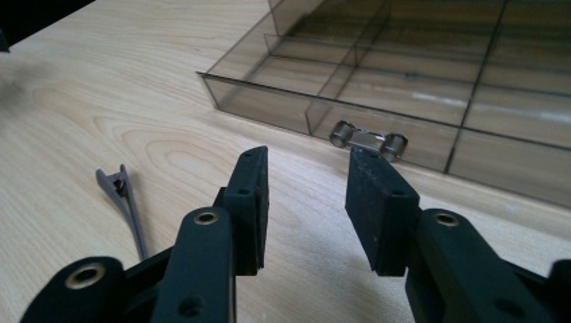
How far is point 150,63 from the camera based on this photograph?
0.279 metres

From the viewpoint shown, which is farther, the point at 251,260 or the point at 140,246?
the point at 140,246

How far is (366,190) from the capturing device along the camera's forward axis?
8.2cm

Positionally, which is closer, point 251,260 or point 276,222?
point 251,260

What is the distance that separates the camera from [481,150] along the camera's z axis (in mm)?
114

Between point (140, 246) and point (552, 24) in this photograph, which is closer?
point (140, 246)

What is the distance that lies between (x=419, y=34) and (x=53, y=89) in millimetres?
338

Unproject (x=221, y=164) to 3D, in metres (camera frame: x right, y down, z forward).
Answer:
(-0.037, 0.002, 0.170)

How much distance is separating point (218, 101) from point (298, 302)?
0.439 feet

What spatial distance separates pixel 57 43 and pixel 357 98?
0.408 meters

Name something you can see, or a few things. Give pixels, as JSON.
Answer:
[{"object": "small clear handle", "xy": [366, 139]}]

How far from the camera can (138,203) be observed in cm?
16.4

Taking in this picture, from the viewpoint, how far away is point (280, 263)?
12.4 centimetres

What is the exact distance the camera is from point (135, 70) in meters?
0.276

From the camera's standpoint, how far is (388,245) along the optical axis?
7.3 centimetres

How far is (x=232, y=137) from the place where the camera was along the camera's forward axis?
7.19 inches

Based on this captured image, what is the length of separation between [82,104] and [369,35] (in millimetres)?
248

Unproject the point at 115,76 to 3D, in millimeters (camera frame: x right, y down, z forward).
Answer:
(-162, -82, 278)
